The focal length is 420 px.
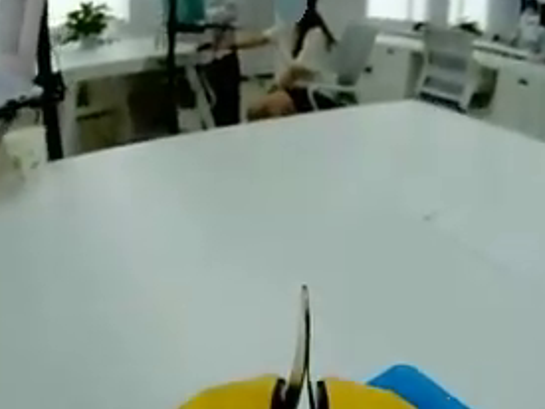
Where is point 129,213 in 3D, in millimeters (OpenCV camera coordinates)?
(-179, 13, 505)

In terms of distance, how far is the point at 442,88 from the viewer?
8.935 feet

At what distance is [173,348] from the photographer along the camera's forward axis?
0.31 m

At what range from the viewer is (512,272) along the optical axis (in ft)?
1.29

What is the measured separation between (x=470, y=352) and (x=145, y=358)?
0.844ft

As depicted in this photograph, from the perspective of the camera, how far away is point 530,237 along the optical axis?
17.95 inches

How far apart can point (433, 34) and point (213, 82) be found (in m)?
1.59

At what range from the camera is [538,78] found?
82.64 inches

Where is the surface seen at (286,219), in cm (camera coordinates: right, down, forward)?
(1.6, 1.8, 50.2)

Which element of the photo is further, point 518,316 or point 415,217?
point 415,217

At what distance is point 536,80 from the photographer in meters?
2.11

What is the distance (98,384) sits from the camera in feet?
0.89

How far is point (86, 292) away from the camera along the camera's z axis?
1.191 feet

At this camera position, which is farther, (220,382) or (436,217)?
(436,217)

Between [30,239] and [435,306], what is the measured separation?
1.450 ft

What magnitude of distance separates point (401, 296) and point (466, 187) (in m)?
0.30

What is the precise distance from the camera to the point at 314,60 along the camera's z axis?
6.997 feet

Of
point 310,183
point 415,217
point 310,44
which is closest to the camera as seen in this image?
point 415,217

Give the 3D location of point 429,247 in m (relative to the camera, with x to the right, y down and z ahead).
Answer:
(0.174, 0.049, 0.444)

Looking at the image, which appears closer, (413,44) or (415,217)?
(415,217)

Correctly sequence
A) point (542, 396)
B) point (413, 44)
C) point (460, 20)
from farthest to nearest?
point (460, 20) → point (413, 44) → point (542, 396)

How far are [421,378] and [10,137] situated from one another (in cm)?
59.6

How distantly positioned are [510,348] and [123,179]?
0.54 metres
